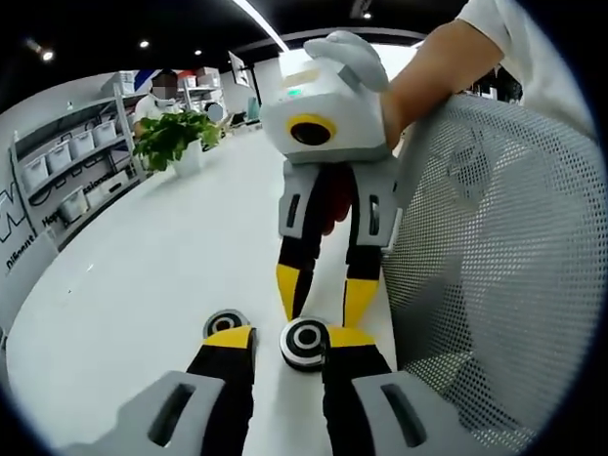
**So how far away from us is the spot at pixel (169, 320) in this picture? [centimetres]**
That's 17.3 cm.

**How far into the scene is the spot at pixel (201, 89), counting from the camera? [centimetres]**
Approximately 283.5 cm.

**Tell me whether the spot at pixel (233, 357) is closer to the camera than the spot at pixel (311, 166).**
yes

